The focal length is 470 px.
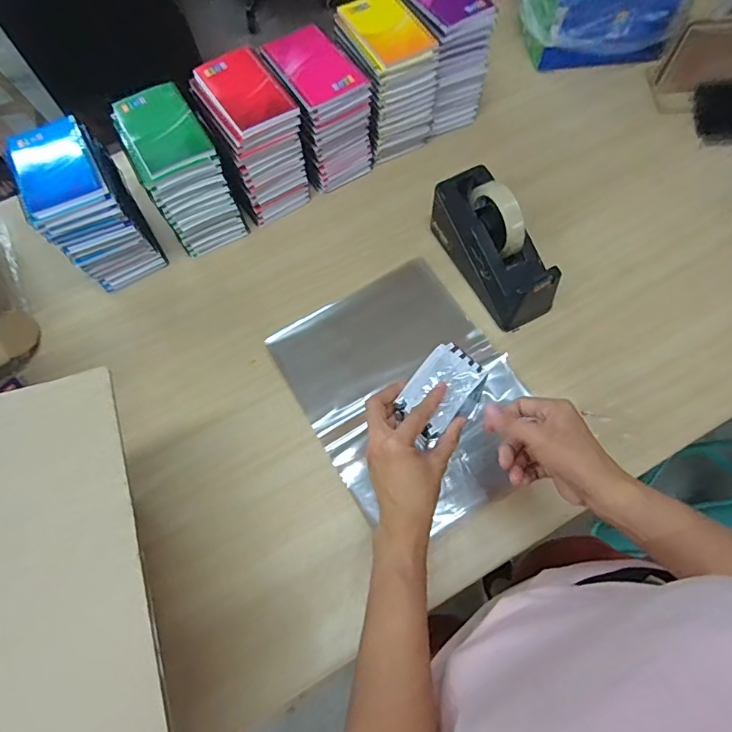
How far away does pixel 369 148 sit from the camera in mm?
724

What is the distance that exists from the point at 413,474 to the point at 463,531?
0.587ft

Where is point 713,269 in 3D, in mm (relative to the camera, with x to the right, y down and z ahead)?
(530, -147, 715)

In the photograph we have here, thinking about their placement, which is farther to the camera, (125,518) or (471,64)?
(471,64)

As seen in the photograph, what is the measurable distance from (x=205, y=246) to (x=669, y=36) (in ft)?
2.806

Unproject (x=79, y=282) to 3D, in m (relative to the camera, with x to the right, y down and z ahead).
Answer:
(-0.449, -0.130, 0.735)

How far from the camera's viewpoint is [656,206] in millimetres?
745

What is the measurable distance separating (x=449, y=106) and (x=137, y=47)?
1836 mm

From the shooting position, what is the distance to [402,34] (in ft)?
2.045

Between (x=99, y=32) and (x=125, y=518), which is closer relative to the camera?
(x=125, y=518)

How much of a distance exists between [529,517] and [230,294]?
530mm

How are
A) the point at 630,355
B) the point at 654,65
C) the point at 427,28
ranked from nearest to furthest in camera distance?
1. the point at 427,28
2. the point at 630,355
3. the point at 654,65

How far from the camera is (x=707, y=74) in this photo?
0.777m

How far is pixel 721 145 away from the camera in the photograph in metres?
0.776

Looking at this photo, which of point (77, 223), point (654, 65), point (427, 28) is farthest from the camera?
point (654, 65)

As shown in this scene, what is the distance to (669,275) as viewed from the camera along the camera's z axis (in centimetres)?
72.0

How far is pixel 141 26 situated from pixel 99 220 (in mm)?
1863

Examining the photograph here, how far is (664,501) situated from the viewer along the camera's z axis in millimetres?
356

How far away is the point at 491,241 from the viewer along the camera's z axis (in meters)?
0.602

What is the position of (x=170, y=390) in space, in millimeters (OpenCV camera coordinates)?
(-254, 32, 610)

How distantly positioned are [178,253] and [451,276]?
429 mm

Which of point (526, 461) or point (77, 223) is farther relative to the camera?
point (77, 223)

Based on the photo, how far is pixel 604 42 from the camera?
2.597 feet
